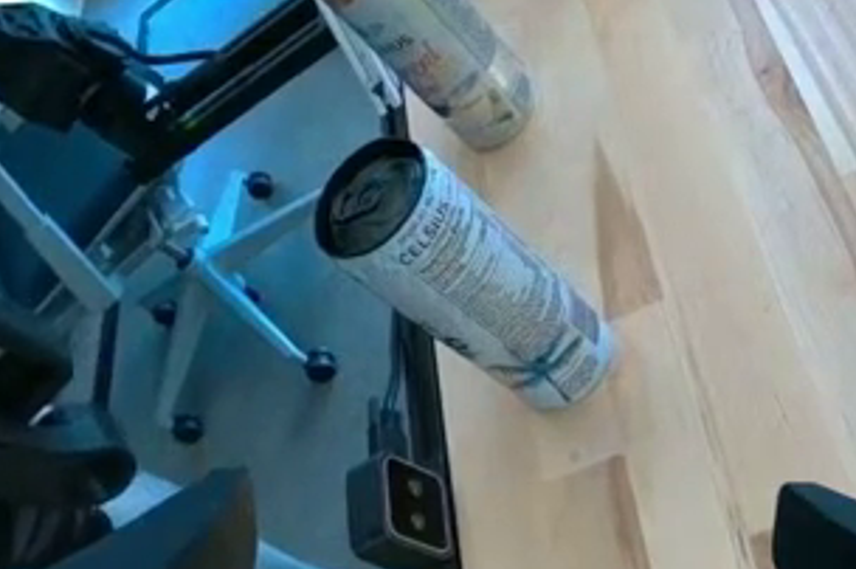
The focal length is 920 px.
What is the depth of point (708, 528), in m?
0.388
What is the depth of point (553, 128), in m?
0.549
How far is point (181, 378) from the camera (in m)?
2.096
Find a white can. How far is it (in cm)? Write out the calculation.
Location: (412, 232)
Endpoints: (427, 329), (508, 228)
Size in pixels = sqrt((508 - 427)^2 + (329 - 228)^2) = 129 px
Real size ≈ 5.3 cm
Distance from the camera = focal length * real size / size in pixels = 920 * 5.3 / 129 = 37.8 cm
